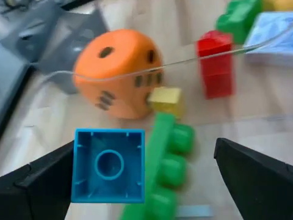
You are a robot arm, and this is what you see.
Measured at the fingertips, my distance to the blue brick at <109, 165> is 27 mm.
